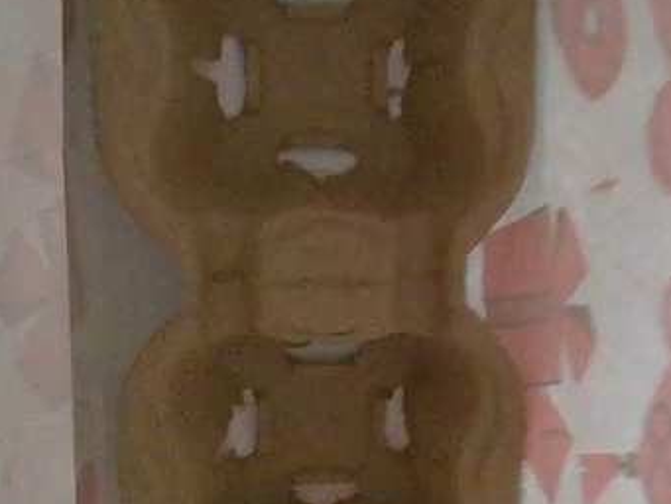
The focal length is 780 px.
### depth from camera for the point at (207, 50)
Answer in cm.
around 22.0cm

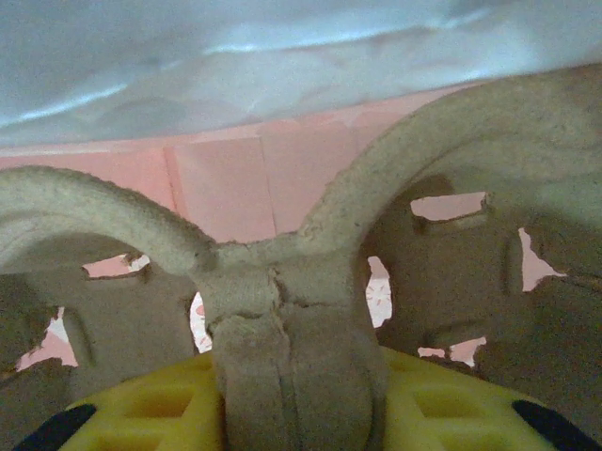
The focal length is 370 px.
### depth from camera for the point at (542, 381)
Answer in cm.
around 10.4cm

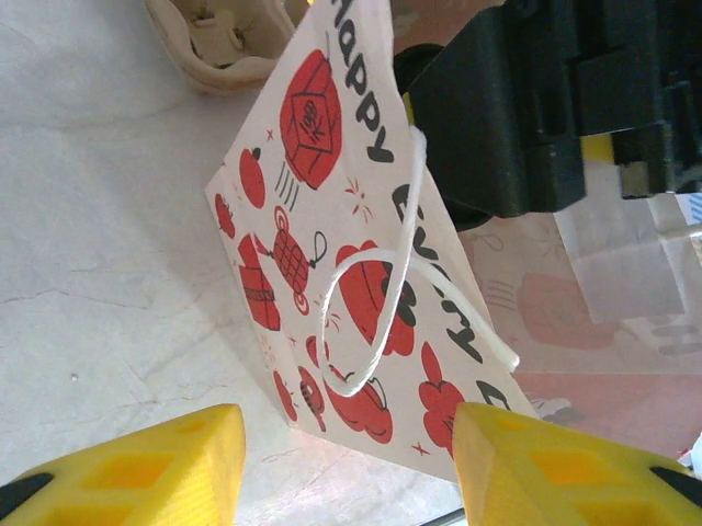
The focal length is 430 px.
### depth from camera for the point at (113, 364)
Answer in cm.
around 29.8cm

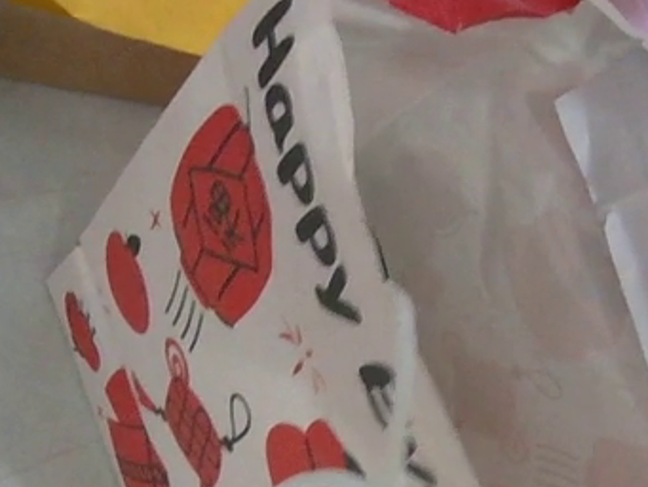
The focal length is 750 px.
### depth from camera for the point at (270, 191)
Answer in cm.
around 16.1cm

